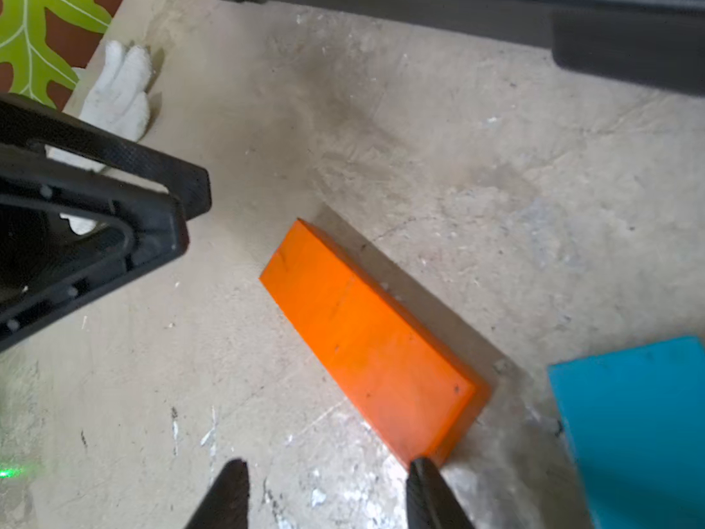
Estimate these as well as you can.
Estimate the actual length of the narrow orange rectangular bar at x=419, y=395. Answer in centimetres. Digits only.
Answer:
8.9
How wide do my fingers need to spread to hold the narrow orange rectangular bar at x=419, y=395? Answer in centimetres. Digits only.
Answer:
3.0
